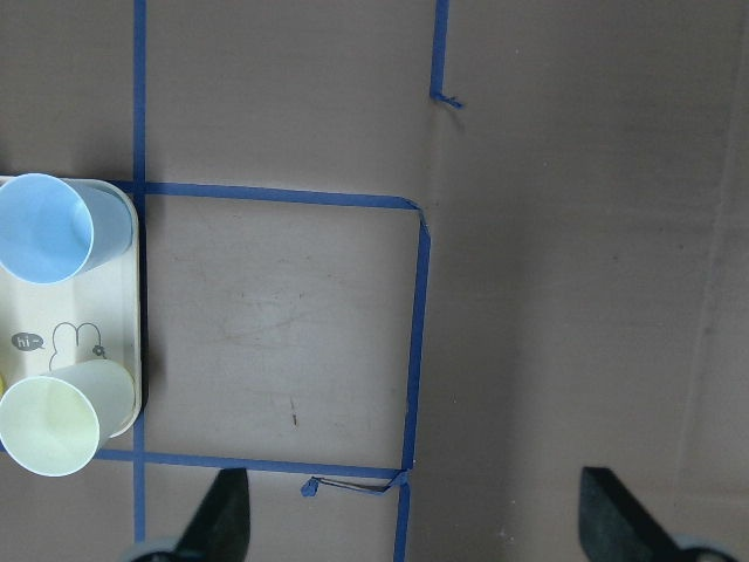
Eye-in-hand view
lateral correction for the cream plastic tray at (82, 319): left
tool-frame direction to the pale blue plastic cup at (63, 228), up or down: up
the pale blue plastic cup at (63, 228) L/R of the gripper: left
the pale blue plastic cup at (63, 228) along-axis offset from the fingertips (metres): 0.296
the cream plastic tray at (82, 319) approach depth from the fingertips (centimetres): 31.1
